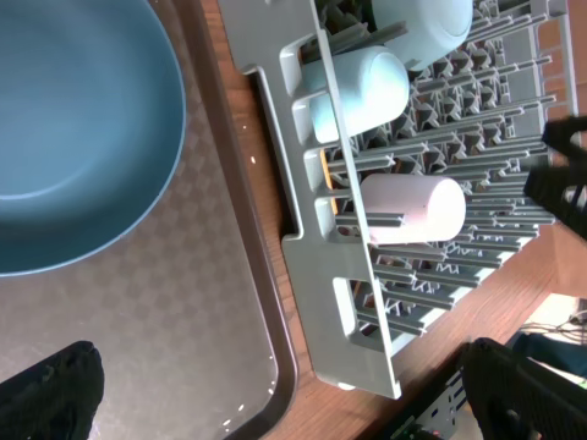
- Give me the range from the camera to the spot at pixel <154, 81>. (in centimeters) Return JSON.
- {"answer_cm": 26.8}
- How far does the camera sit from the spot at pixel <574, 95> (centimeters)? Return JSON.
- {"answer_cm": 57.4}
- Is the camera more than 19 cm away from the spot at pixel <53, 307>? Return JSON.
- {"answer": true}
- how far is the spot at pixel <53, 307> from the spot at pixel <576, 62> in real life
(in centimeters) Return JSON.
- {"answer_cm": 83.2}
